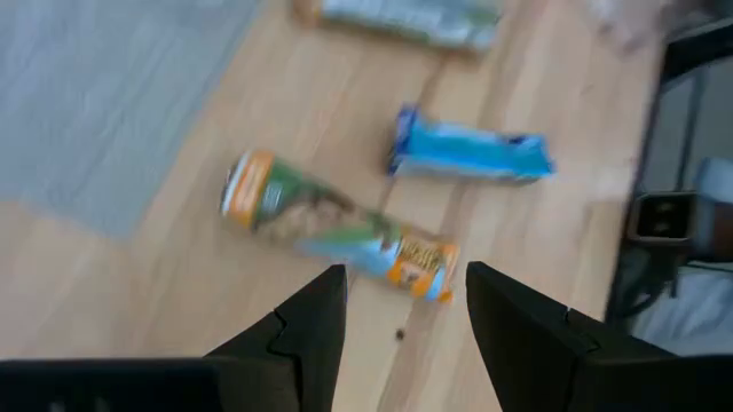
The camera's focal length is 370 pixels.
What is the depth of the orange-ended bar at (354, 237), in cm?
21.8
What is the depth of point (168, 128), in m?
0.179
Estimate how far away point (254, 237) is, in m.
0.194
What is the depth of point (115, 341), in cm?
16.5
